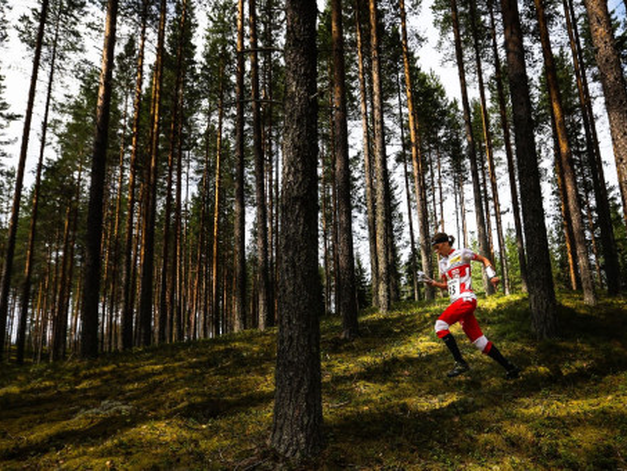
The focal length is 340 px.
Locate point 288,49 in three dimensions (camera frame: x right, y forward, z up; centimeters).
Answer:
(-34, 446, 242)

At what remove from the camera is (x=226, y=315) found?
131 feet

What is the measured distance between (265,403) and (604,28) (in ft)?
27.5

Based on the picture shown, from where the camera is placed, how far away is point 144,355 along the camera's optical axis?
10386 mm

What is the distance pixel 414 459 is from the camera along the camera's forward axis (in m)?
3.87

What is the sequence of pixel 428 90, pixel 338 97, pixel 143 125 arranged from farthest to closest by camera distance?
pixel 428 90
pixel 143 125
pixel 338 97

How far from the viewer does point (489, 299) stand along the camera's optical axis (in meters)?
13.0

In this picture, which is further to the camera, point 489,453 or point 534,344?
point 534,344

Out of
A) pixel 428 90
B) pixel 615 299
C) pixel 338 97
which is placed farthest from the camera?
pixel 428 90

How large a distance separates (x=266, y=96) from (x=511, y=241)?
4070 cm

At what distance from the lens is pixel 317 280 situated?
424cm

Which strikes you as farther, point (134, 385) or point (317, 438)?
point (134, 385)

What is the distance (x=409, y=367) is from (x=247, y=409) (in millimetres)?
3493

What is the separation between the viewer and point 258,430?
476 cm

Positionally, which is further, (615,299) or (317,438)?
(615,299)

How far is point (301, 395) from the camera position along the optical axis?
3857 mm

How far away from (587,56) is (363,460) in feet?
76.4

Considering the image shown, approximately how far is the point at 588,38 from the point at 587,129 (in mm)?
7619

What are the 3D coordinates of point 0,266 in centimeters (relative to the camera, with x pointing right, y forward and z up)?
(-3040, 3151, -301)

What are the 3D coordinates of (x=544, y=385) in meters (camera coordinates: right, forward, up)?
(3.85, 6.03, -2.52)

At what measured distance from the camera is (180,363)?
29.4ft

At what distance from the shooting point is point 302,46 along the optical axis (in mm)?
4436

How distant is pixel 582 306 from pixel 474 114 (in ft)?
69.4
